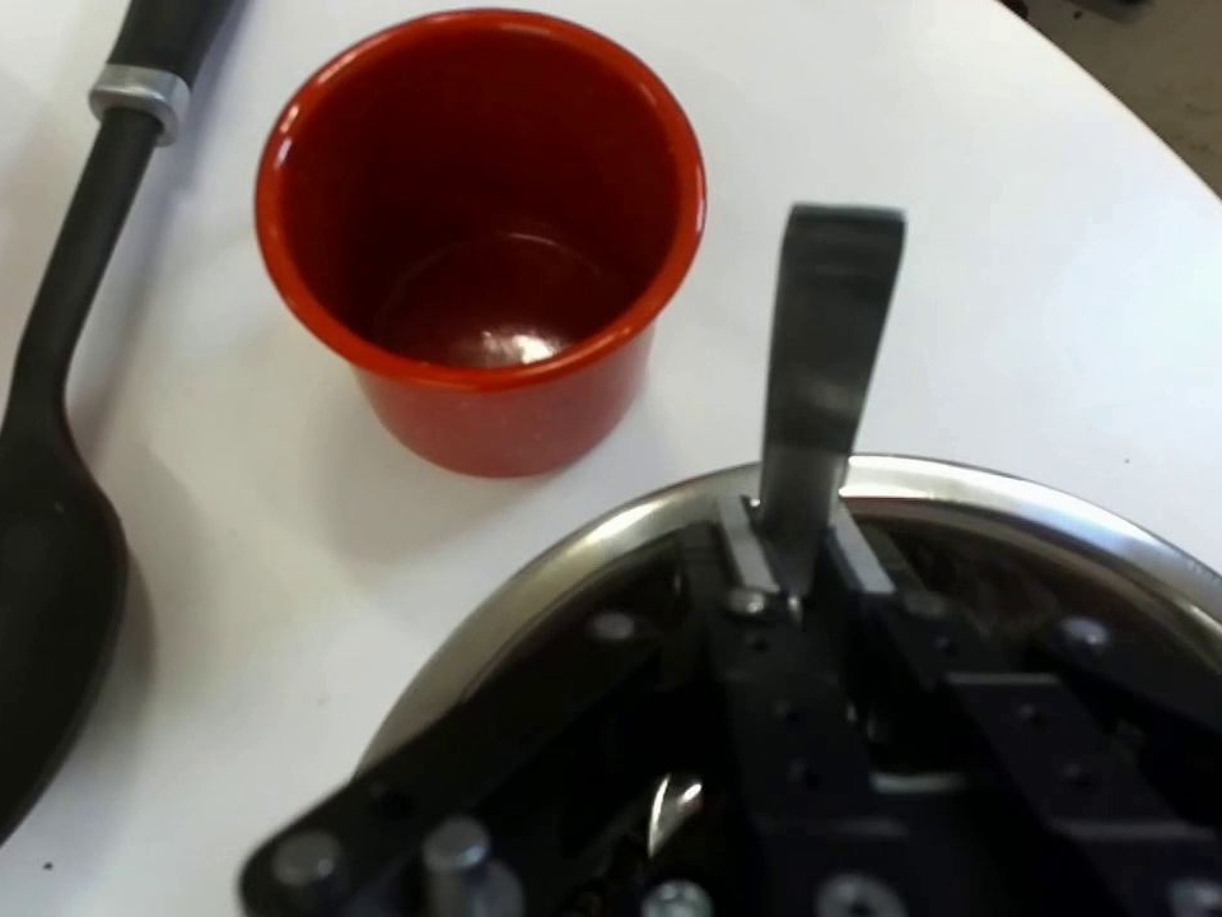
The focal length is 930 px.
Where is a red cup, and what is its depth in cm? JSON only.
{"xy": [481, 173], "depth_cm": 24.7}
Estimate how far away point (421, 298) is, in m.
0.273
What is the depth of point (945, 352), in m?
0.271
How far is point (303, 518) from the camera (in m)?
0.254
